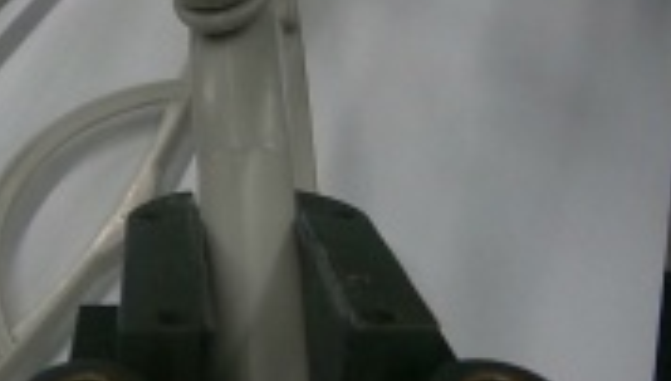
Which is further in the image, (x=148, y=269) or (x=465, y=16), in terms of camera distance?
(x=465, y=16)

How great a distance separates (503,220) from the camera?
283 millimetres

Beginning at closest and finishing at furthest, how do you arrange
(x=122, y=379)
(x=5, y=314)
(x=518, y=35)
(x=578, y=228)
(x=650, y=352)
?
(x=122, y=379)
(x=5, y=314)
(x=650, y=352)
(x=578, y=228)
(x=518, y=35)

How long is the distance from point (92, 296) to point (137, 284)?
0.167 meters

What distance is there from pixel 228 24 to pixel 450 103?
8.02 inches

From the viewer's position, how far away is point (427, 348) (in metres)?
0.079

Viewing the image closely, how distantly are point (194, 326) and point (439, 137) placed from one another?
0.233 m

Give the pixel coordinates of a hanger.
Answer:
[243,130]

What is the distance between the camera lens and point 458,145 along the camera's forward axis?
11.84 inches

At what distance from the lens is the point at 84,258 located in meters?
0.244

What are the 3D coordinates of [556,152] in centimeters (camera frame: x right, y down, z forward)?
(7.4, -1.3, 30.4)

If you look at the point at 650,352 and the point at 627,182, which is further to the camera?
the point at 627,182

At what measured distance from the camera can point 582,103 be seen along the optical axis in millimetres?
322

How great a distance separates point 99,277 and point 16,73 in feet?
0.330

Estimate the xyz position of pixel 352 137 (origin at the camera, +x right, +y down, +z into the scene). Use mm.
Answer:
(4, -19, 297)

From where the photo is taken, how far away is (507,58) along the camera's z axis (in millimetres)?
332

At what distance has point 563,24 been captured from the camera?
348 mm

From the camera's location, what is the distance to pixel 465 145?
30.1 centimetres
